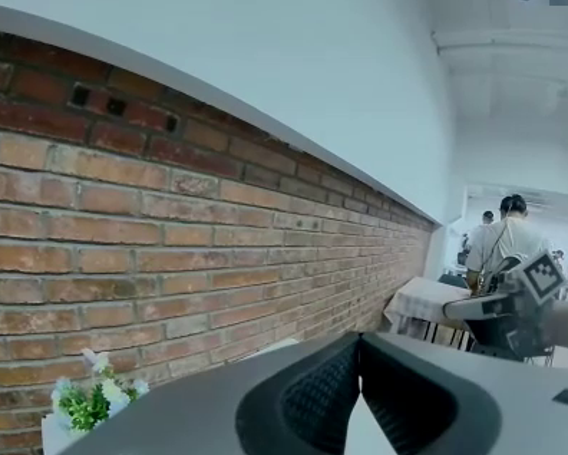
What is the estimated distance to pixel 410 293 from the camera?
1.460 m

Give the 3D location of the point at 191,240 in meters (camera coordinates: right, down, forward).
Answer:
(-0.224, 0.030, 0.533)

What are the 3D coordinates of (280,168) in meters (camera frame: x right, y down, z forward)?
(-0.015, -0.182, 0.671)

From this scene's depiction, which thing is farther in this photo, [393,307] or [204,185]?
[393,307]

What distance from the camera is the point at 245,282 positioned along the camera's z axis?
653 millimetres

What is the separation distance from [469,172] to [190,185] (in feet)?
10.711

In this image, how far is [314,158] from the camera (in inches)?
29.97

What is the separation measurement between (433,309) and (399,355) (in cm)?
169.4

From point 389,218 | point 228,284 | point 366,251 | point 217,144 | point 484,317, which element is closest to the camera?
point 484,317

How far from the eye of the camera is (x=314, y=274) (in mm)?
867

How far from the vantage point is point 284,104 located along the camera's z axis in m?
0.462

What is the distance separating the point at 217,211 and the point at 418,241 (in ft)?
6.938

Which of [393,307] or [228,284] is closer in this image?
[228,284]

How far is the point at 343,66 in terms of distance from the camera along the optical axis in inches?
21.96

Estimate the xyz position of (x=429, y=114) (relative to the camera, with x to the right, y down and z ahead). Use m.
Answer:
(1.030, -0.877, 1.248)

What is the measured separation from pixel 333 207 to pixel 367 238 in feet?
1.311

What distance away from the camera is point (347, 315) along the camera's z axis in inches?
44.14

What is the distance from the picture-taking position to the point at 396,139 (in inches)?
35.49

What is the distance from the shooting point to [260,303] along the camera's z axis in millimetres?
700

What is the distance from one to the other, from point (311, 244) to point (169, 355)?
1.893ft

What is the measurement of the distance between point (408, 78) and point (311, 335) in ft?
4.628

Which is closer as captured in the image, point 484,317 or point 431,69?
point 484,317

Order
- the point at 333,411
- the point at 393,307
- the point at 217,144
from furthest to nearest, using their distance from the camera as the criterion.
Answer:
1. the point at 393,307
2. the point at 217,144
3. the point at 333,411
